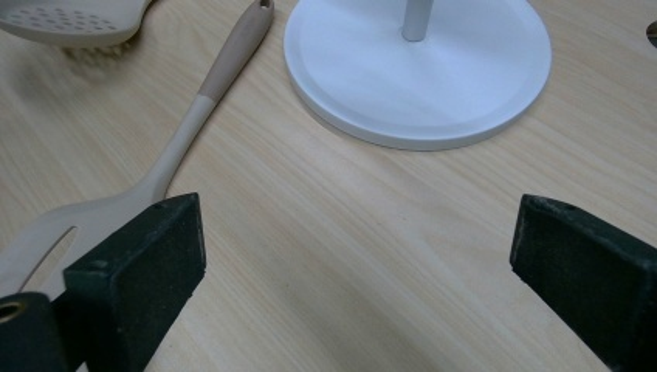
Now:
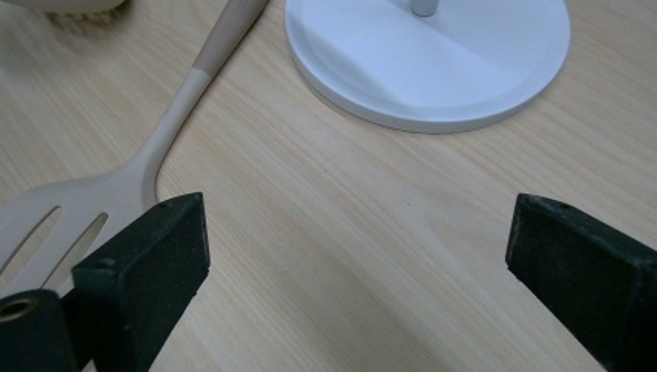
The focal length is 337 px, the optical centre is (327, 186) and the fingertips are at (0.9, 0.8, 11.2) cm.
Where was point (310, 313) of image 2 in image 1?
[312, 325]
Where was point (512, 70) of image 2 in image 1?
[497, 89]
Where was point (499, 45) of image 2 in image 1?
[485, 66]
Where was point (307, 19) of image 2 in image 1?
[305, 46]
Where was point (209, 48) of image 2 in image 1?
[214, 76]
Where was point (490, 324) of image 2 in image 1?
[485, 332]
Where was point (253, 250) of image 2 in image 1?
[256, 265]
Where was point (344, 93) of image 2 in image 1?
[340, 115]
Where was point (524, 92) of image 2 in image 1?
[510, 109]
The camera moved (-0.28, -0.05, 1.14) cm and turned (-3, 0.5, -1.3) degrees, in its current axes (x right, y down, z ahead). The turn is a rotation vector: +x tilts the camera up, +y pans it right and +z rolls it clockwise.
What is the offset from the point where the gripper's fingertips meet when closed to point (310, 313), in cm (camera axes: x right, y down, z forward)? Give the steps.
Match in image 1: (312, 325)
Lens distortion: small
With the camera's turn undone = (312, 325) rotated by (3, -0.5, 1.3) degrees = (306, 304)
Disparity in y = 304 - 313 = -9 px, too small to triangulate
Depth ≈ 17.8 cm
Right of the camera = (x - centre x) · depth / focal length = (310 - 327) · 17.8 / 337 = -0.9 cm
Down from the camera = (y - centre y) · depth / focal length = (313 - 186) · 17.8 / 337 = 6.7 cm
Offset = (right, down, depth) - fingertips = (-0.9, 6.7, 17.8) - (0.9, 0.8, 11.2) = (-1.8, 5.9, 6.6) cm
Is that point where the fingertips would close? no
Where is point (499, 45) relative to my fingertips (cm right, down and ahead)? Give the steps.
Match in image 1: (485, 66)
Lens distortion: small
With the camera's turn undone = (485, 66) rotated by (3, -0.5, 1.3) degrees = (487, 50)
Disparity in x = 487 - 499 = -12 px
Pixels from centre = 487 - 327 = 160 px
Depth = (focal length · move right - pixels from centre · move ahead) / disparity = (337 · (-0.28) - 160 · 1.14) / (-12) = (-94.36 - 182.4) / (-12) = -276.76 / (-12) = 23.1 cm
Right of the camera ≈ 12.0 cm
Down from the camera ≈ -9.7 cm
Offset = (right, down, depth) - fingertips = (12.0, -9.7, 23.1) - (0.9, 0.8, 11.2) = (11.1, -10.5, 11.9) cm
Is that point where the fingertips would close? no
